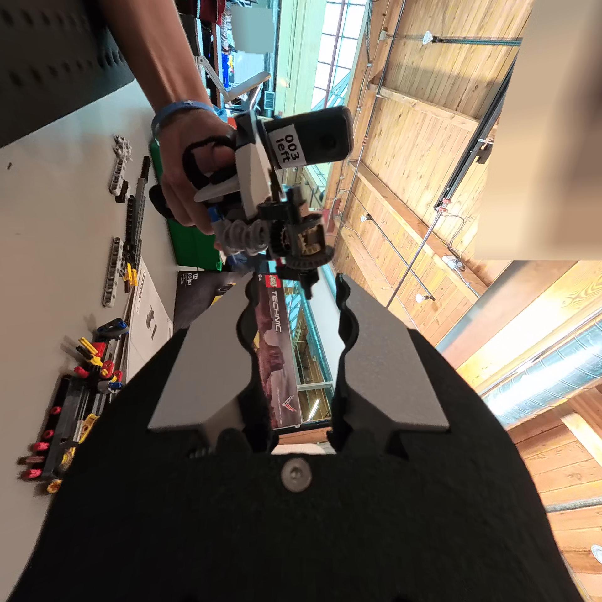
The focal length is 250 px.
Prompt: Identify the one closer to the camera: pixel (356, 113) or pixel (486, 38).
Response: Pixel (486, 38)

Prompt: Pixel (538, 407) is it farther from camera than pixel (302, 30)? True or false?
Response: False

Prompt: Identify the one closer to the camera: pixel (287, 2) or pixel (506, 19).
Response: Pixel (506, 19)

Prompt: If I'm looking through this camera, how far away is pixel (344, 360)? No need to be exact. Say it as you would aloud.
Response: Eight centimetres

Prompt: Could you tell me how far apart pixel (287, 2) and pixel (344, 360) really are? No need to be exact. Say it as you would aloud.
Response: Seven hundred nine centimetres

